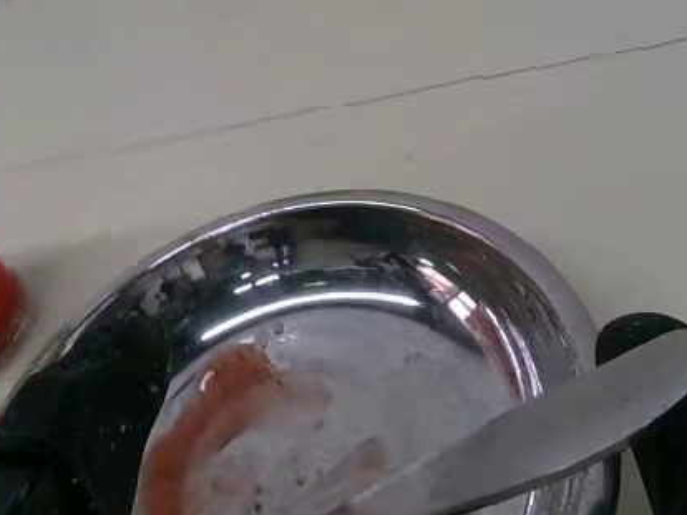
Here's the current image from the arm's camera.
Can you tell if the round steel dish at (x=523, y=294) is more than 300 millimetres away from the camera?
No.
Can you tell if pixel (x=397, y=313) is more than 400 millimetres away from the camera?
No.
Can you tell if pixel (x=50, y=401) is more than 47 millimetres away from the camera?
Yes.
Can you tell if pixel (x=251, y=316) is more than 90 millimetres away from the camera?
Yes.
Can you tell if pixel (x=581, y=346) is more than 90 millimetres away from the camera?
Yes.
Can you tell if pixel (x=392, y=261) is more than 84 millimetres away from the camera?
Yes.
